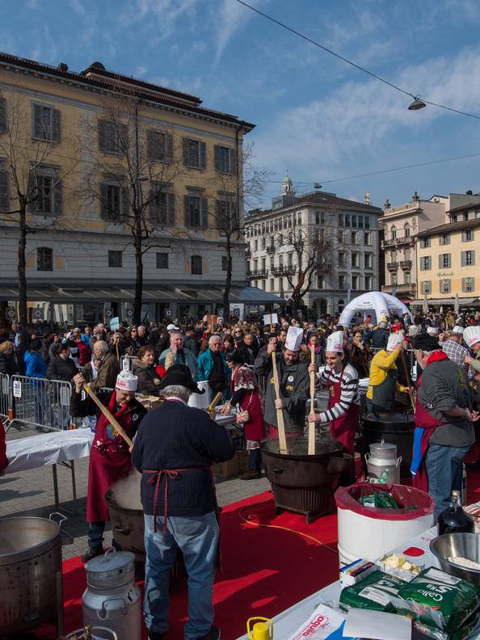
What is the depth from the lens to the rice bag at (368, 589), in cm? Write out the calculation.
Edges: (339, 605), (406, 582)
True size across the view ≈ 33.4 cm
Size in pixels = √((406 - 339)² + (605 - 582)²) = 71 px
Focal length ≈ 560 px
Distance = focal length × true size / size in pixels = 560 × 33.4 / 71 = 263.4 cm
